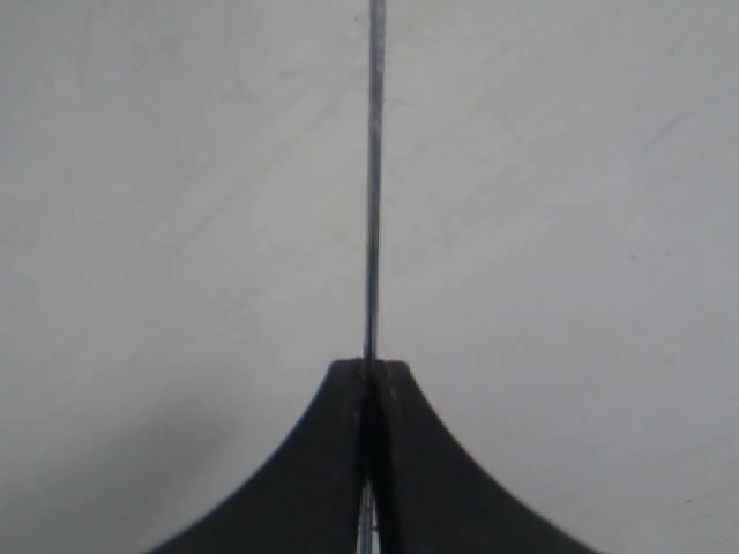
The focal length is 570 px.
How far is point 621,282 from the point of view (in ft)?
0.483

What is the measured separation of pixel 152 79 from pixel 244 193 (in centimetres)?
3.7

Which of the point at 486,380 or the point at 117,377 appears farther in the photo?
the point at 117,377

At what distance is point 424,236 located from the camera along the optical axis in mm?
153

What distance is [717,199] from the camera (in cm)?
13.5

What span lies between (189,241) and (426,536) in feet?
0.413

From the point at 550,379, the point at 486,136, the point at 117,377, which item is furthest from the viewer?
the point at 117,377

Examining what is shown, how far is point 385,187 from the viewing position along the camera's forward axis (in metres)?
0.150

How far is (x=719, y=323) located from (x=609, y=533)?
0.254 feet

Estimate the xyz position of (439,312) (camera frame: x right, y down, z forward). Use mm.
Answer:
(20, 17, 160)

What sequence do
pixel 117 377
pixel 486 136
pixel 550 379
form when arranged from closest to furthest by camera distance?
pixel 486 136, pixel 550 379, pixel 117 377

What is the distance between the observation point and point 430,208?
14.9cm

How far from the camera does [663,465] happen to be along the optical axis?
16.5 centimetres

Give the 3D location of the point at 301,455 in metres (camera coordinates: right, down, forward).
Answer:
(-0.009, 0.028, 0.079)

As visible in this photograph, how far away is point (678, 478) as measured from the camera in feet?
0.543

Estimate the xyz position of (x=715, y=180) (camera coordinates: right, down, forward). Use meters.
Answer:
(0.081, -0.017, 0.134)

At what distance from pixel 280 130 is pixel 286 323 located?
0.058 metres

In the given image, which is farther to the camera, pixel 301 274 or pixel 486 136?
pixel 301 274

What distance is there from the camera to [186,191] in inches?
6.35

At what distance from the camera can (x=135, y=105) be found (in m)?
0.155

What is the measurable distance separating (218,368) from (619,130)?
135 millimetres

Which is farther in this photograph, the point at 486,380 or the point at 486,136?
the point at 486,380

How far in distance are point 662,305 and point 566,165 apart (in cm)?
4.5
